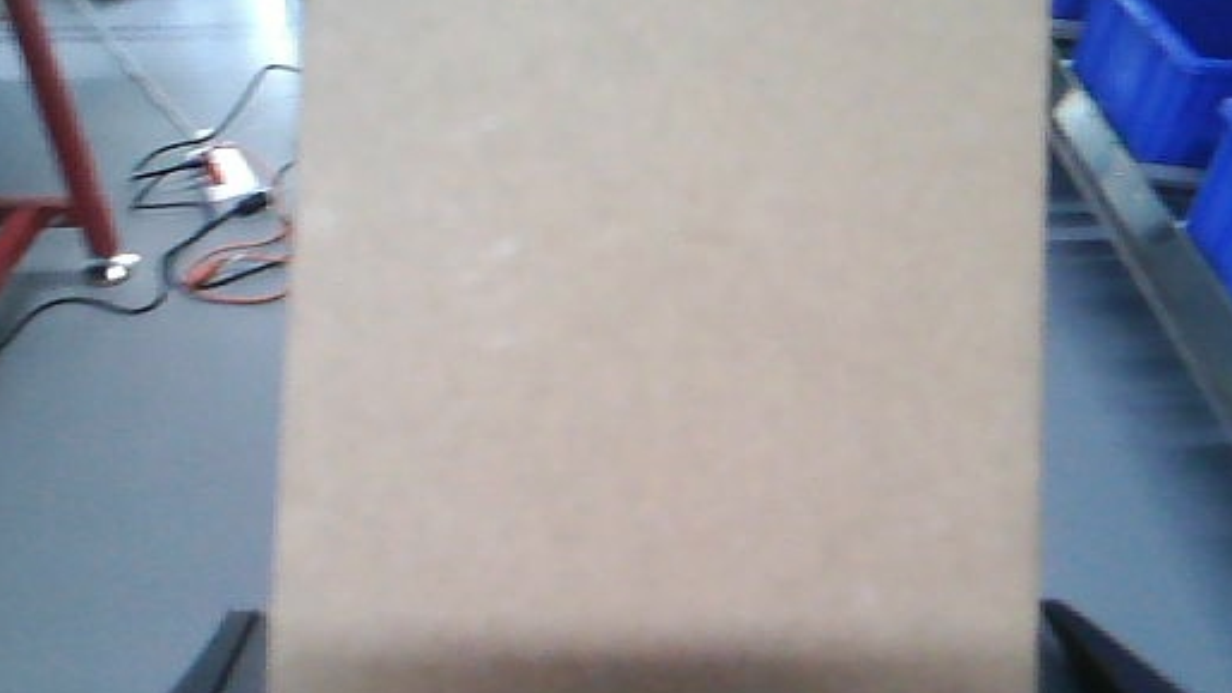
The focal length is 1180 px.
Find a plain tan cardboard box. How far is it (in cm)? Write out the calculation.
Pixel: (655, 377)
Endpoints: (285, 393), (1038, 408)
Size in pixels = sqrt((1038 - 285)^2 + (408 - 393)^2) = 753 px
True size ≈ 4.9 cm
Depth = focal length * true size / size in pixels = 1180 * 4.9 / 753 = 7.7 cm
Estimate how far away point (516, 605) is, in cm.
7.6
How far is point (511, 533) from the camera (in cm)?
7.6
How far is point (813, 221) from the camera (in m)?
0.078
